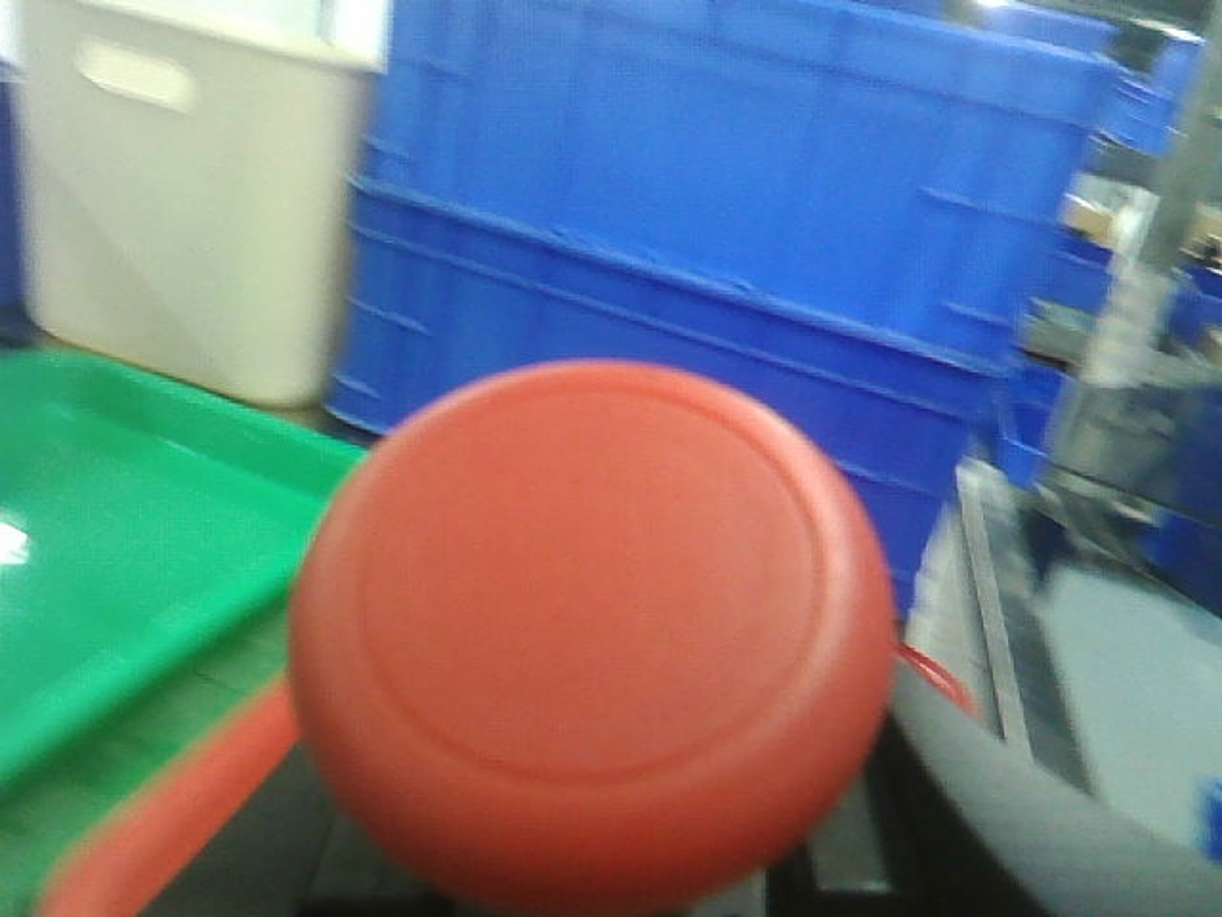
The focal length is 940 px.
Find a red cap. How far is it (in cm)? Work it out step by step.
Location: (592, 650)
Endpoints: (293, 637), (892, 637)
Span in pixels = 892 - 293 = 599 px
Physical span ≈ 4.7 cm
Distance from the camera = focal length × physical span / span in pixels = 940 × 4.7 / 599 = 7.4 cm
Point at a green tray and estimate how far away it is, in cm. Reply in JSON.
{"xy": [163, 505], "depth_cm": 49.3}
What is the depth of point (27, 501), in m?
0.468
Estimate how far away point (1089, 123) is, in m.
0.470
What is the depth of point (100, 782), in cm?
32.3
